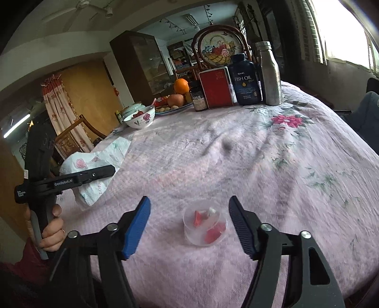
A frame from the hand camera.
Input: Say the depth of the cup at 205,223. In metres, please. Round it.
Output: Approximately 0.17m.
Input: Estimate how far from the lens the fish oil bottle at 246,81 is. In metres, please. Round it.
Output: It's roughly 0.38m from the lens.
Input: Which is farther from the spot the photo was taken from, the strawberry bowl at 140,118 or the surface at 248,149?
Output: My answer is the strawberry bowl at 140,118.
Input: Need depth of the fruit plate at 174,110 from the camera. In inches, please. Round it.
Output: It's 23in away.
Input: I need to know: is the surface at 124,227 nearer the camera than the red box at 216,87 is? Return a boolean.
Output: True
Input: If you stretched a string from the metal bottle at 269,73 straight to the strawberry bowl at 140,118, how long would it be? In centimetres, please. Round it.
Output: 49cm
